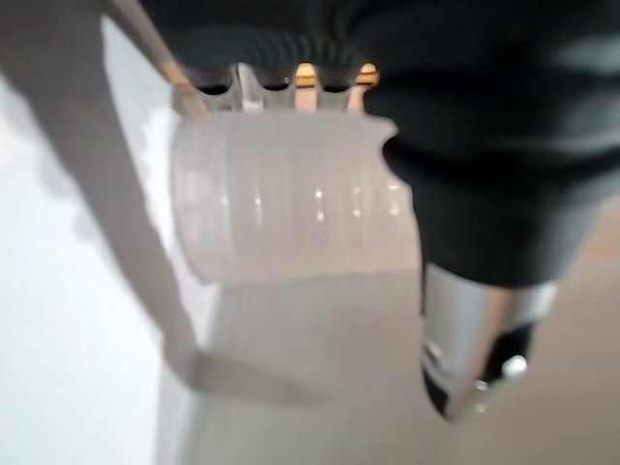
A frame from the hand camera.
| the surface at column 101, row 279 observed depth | 7.5 cm |
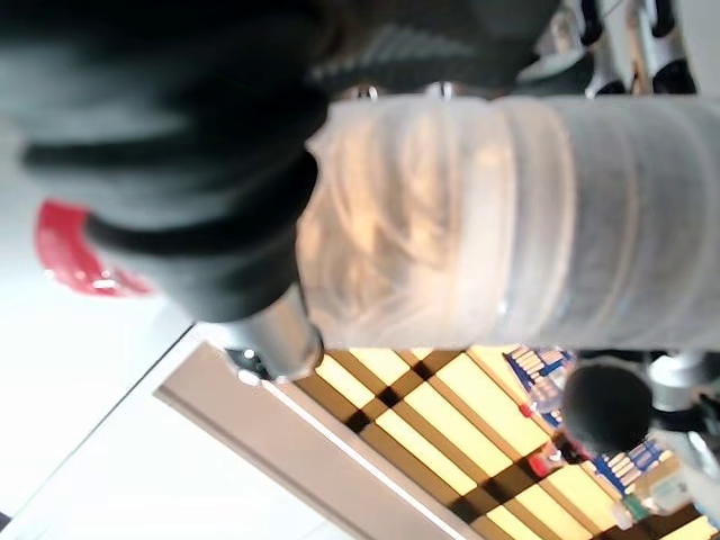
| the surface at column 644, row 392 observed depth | 18.1 cm |
